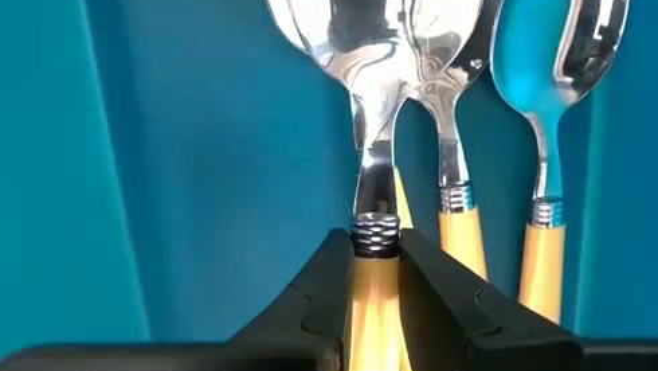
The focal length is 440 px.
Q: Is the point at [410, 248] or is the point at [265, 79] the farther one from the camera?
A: point at [265, 79]
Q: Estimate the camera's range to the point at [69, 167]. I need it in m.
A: 0.139
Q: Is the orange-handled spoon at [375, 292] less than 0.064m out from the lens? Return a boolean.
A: false
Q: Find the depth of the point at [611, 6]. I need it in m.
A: 0.111
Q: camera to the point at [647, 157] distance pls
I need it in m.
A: 0.123
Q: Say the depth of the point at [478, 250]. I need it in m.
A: 0.142
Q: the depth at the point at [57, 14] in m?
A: 0.136
